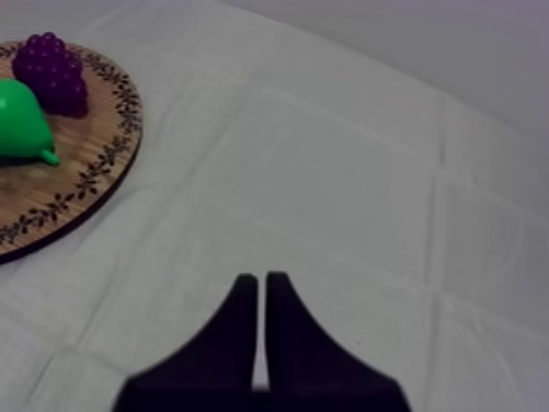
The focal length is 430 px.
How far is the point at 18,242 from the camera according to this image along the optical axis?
0.879ft

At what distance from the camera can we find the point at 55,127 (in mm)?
356

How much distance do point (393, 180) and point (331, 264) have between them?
13.6 centimetres

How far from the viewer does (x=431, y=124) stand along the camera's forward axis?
517 millimetres

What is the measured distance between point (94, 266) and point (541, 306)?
15.97 inches

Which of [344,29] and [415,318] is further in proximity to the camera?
[344,29]

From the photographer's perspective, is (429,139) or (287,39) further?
(287,39)

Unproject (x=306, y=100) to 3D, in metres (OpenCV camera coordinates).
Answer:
(0.036, -0.121, 0.477)

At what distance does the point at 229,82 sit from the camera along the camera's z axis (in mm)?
466

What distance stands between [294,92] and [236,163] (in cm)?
14.7

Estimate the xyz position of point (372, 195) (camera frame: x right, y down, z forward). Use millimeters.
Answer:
(92, -10, 397)

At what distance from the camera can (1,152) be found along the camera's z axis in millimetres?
303

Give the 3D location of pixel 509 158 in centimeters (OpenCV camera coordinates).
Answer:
(32.2, -6.6, 52.0)

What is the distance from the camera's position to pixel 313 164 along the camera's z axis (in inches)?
15.94

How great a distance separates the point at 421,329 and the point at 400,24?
44.3 centimetres

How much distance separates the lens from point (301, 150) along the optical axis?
1.361 feet

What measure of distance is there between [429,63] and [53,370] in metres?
0.601

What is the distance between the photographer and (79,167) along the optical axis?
0.330 m

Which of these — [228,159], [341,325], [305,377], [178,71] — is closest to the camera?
[305,377]

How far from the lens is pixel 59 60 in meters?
0.347

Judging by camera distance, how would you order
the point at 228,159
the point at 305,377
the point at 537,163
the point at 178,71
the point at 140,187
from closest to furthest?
the point at 305,377 → the point at 140,187 → the point at 228,159 → the point at 178,71 → the point at 537,163

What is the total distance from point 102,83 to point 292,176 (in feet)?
0.731

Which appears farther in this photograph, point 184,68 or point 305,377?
point 184,68
